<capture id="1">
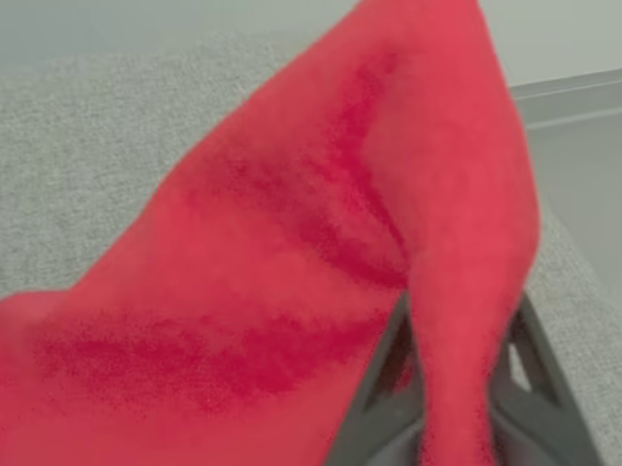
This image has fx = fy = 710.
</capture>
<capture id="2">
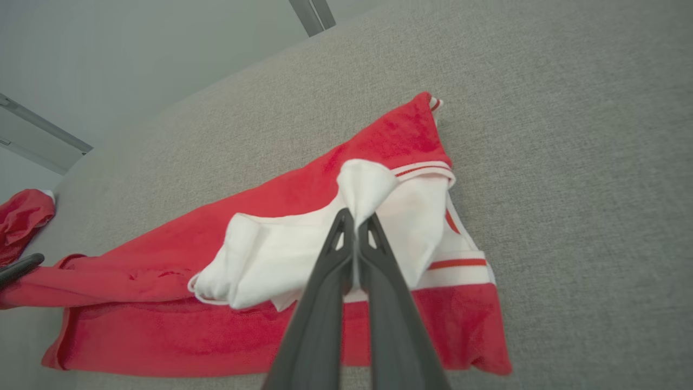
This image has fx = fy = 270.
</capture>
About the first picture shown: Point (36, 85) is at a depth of 33cm.
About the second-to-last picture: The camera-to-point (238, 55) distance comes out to 34cm.
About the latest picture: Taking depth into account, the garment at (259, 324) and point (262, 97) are 25cm apart.
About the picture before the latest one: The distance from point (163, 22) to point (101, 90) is 32cm.
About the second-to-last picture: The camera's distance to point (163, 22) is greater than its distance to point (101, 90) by 30cm.
